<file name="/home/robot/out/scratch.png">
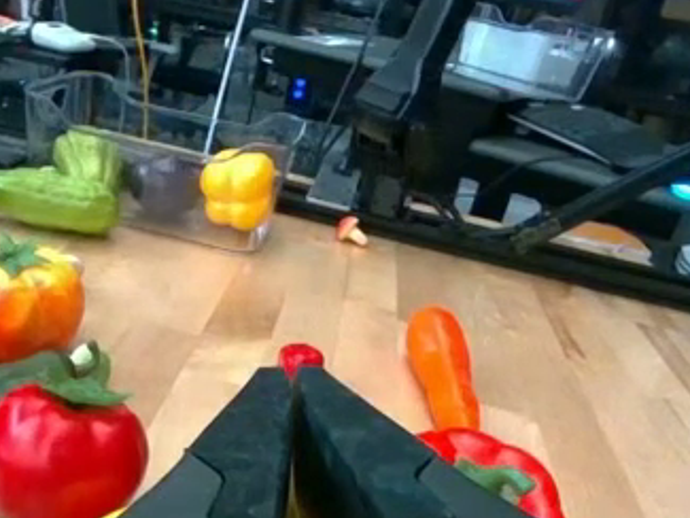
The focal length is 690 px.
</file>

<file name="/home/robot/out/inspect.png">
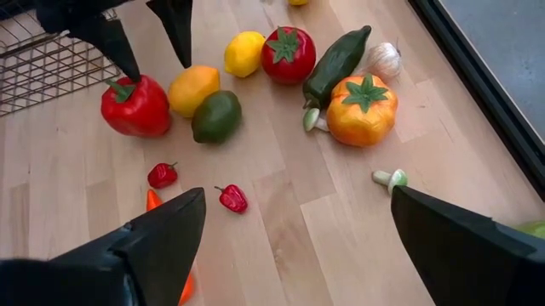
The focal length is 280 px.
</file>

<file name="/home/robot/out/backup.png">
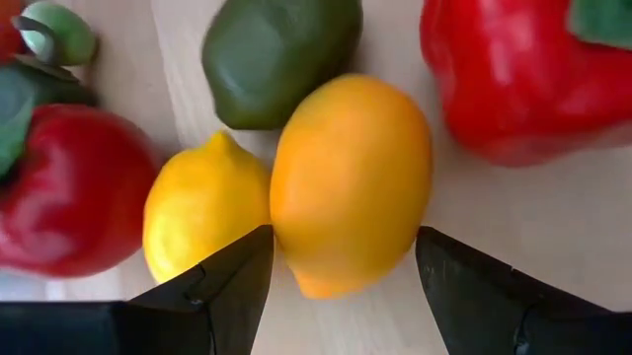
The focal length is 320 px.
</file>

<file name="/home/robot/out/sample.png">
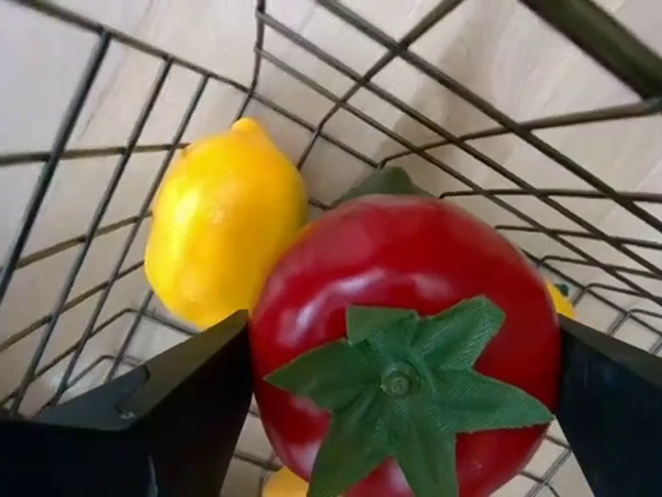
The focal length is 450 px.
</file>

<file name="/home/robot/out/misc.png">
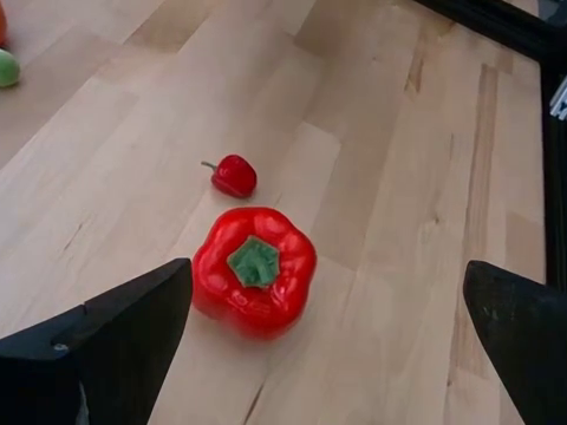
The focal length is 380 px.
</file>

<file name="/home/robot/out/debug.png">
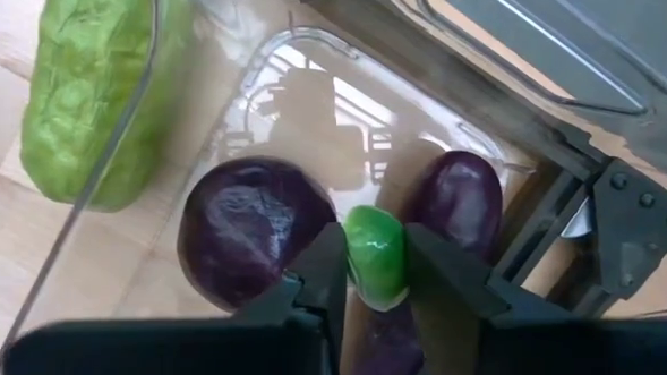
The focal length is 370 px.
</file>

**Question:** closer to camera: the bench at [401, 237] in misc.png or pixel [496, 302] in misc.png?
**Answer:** pixel [496, 302] in misc.png

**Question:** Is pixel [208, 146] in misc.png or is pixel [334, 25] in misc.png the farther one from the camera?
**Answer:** pixel [334, 25] in misc.png

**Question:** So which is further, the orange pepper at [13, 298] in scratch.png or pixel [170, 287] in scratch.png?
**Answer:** pixel [170, 287] in scratch.png

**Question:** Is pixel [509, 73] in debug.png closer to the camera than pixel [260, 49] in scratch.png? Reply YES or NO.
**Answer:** YES

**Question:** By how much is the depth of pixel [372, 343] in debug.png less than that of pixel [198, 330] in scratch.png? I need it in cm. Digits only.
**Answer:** 30.3

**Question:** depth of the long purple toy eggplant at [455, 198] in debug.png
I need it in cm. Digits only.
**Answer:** 16.4

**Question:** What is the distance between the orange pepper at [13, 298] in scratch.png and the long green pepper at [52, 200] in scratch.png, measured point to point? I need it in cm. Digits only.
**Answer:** 21.8

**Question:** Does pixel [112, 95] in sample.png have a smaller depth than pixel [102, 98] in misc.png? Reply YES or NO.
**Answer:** YES

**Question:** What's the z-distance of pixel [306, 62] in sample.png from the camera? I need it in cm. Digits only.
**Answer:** 16.5

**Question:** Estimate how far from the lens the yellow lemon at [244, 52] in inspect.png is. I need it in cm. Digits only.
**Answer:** 36.8

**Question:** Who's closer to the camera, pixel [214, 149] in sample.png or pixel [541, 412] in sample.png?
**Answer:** pixel [541, 412] in sample.png

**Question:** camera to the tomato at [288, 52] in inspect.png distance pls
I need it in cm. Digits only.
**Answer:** 33.9

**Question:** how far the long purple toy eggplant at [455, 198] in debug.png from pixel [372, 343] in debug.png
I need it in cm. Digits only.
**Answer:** 8.2

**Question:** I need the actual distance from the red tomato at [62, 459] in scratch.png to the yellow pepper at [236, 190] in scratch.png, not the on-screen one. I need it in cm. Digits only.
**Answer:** 38.3

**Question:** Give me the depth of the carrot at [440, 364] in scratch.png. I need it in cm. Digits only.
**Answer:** 46.9

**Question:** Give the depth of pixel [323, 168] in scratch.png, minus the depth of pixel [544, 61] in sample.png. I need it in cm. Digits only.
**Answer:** 71.8

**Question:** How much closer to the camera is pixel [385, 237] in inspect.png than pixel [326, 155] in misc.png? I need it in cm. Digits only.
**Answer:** 5.8

